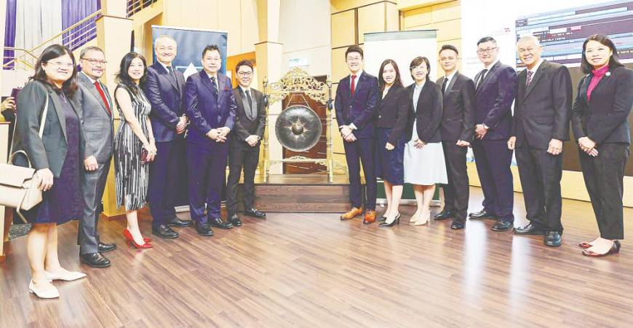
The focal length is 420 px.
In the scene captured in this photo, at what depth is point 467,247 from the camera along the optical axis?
117 inches

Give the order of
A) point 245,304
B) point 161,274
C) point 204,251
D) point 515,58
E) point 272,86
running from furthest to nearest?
1. point 515,58
2. point 272,86
3. point 204,251
4. point 161,274
5. point 245,304

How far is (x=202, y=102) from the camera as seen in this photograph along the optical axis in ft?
10.9

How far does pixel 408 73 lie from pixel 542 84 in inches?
77.3

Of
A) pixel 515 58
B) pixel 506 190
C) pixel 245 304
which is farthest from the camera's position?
pixel 515 58

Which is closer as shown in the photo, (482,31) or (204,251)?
(204,251)

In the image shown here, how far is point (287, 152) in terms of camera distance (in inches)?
293

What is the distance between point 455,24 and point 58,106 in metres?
4.93

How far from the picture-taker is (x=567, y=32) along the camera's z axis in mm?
4617

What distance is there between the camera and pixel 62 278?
2410 mm

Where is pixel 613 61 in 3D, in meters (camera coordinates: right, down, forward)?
(1.86, -0.64, 2.63)

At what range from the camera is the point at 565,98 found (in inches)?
114

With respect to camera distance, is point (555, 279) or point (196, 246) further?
point (196, 246)

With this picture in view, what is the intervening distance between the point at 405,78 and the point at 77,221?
368 cm

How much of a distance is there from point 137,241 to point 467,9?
4.86 meters

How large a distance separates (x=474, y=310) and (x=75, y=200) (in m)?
2.12

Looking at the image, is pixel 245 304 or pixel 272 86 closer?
pixel 245 304

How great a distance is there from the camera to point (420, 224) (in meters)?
3.62

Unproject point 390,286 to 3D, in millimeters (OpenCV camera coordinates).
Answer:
(401, 661, 2283)

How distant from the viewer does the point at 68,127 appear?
224cm

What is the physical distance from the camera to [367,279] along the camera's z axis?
2.38 meters

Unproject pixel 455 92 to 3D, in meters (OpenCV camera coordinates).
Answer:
(1.12, -0.58, 3.41)

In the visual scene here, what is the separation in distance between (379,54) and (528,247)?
2695 millimetres
